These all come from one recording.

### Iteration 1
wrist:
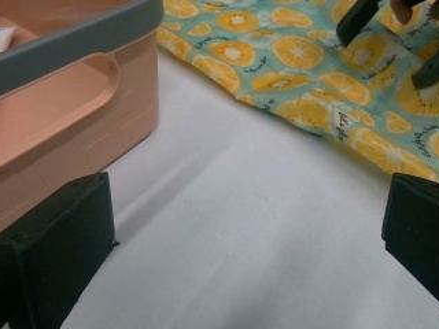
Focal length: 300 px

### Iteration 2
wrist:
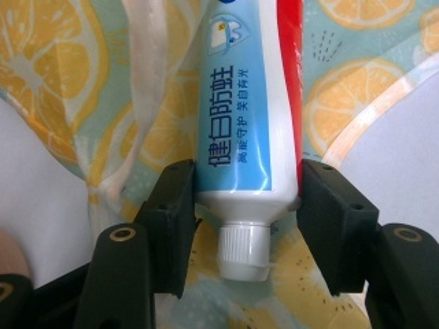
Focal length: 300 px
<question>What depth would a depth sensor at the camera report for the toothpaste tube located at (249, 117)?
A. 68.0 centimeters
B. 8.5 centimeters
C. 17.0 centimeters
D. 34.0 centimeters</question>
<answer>B. 8.5 centimeters</answer>
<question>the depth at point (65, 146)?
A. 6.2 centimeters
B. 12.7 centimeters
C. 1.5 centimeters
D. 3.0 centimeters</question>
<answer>B. 12.7 centimeters</answer>
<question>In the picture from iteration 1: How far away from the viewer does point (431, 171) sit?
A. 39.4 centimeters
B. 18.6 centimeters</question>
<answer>B. 18.6 centimeters</answer>
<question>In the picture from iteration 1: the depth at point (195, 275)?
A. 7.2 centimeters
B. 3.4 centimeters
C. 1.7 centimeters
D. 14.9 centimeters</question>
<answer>D. 14.9 centimeters</answer>
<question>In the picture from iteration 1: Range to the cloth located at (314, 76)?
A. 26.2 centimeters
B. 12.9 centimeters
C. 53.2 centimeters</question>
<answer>A. 26.2 centimeters</answer>
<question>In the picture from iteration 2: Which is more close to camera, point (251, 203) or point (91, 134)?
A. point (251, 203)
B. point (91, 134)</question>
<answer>A. point (251, 203)</answer>
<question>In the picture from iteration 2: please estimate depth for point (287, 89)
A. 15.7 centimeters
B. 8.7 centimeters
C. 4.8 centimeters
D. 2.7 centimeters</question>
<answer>B. 8.7 centimeters</answer>
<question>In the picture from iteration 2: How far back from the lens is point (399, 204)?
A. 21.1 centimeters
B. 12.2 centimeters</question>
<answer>B. 12.2 centimeters</answer>
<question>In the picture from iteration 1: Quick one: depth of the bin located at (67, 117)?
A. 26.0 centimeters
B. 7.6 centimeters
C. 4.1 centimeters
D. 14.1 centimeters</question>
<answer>D. 14.1 centimeters</answer>
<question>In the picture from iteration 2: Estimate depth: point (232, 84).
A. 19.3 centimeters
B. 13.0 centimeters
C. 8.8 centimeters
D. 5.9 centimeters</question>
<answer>C. 8.8 centimeters</answer>
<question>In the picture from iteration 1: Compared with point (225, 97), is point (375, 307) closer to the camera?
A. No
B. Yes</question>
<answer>B. Yes</answer>
